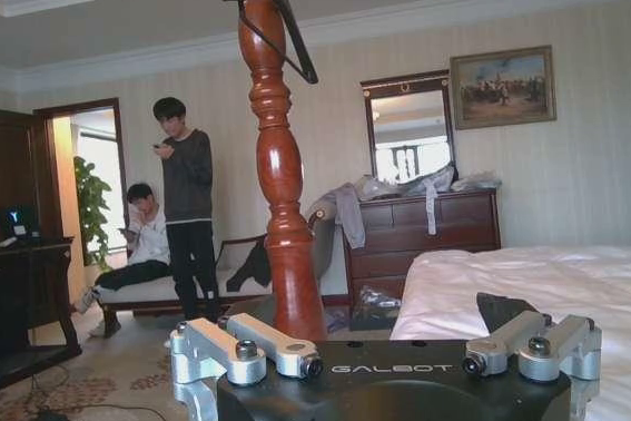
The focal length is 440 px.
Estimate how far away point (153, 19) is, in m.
3.53
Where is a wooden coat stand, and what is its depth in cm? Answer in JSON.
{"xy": [299, 307], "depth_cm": 76.0}
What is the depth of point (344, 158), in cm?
385.4
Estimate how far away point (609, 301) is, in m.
0.88
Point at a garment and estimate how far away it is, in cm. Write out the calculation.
Position in the image: (188, 237)
Edges: (173, 274), (214, 270)
Span in pixels = √((214 - 173)² + (274 - 270)²) = 41 px
Actual span ≈ 28.0 cm
Distance from the camera = focal length · actual span / span in pixels = 440 · 28.0 / 41 = 300.5 cm
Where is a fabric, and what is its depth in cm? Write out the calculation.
Position in the image: (188, 167)
Edges: (185, 139), (190, 220)
Span in pixels = √((190 - 185)² + (220 - 139)²) = 81 px
Actual span ≈ 55.6 cm
Distance from the camera = focal length · actual span / span in pixels = 440 · 55.6 / 81 = 302.0 cm
